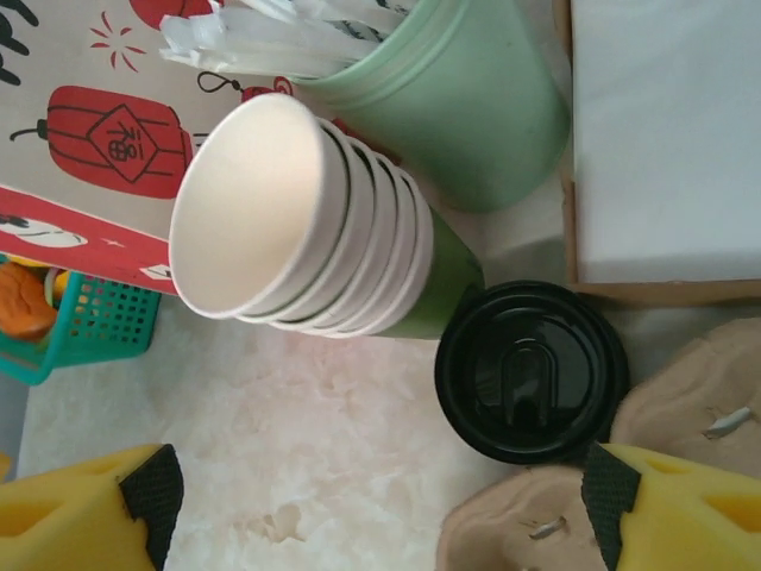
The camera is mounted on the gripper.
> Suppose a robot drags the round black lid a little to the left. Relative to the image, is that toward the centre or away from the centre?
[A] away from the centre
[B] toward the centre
[B]
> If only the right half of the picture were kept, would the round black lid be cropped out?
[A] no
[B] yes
[A]
